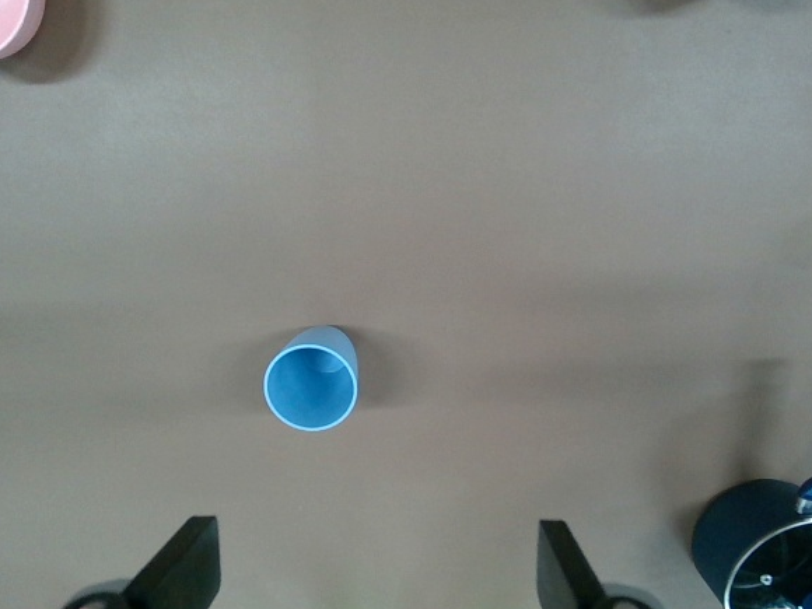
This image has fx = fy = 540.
Relative to the jaws, the side-to-side position of the blue cup @ <311, 375> is 4 inches left.
Moving straight along its axis, the tool tip reaches the level of the blue cup @ <311, 375> after 15 inches.
